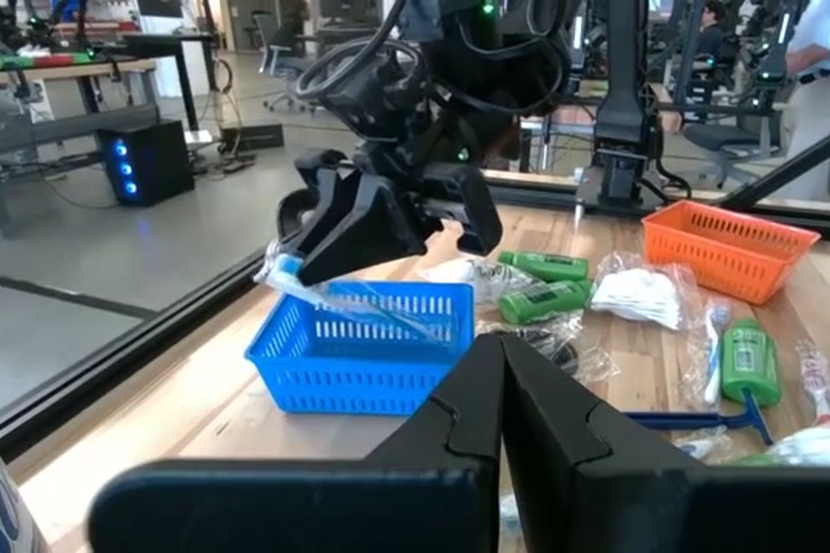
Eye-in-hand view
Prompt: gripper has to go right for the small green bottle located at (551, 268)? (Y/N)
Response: Y

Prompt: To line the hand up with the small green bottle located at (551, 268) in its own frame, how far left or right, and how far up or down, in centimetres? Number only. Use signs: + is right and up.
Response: (9.2, -11.2)

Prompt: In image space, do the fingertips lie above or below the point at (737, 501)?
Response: above

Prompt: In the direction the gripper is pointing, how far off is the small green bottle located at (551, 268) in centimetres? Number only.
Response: 40.5

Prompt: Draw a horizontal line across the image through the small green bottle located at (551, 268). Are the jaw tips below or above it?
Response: below

